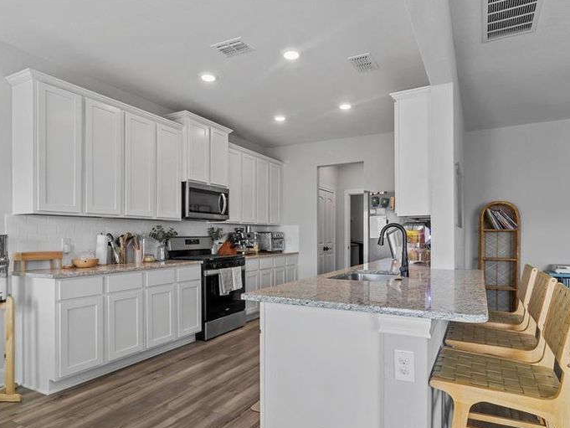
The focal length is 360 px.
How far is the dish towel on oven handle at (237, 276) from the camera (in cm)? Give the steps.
Endpoints: (236, 267), (238, 289)
True span ≈ 27.5 cm
Span in the image = √((238 − 236)² + (289 − 267)²) = 22 px
Distance from the camera = focal length × true span / span in the image = 360 × 27.5 / 22 = 450.0 cm
